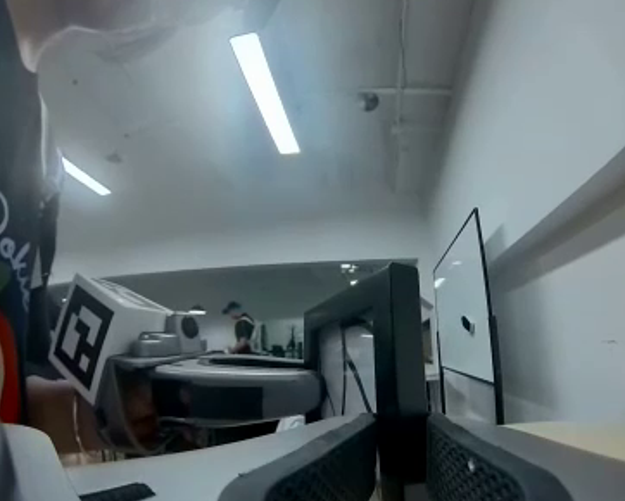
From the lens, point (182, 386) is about 15.4 centimetres away.
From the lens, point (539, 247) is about 90.6 centimetres away.
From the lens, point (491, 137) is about 117.9 centimetres away.
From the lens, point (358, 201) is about 333.3 centimetres away.
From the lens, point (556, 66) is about 56.5 centimetres away.
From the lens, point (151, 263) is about 390.1 centimetres away.
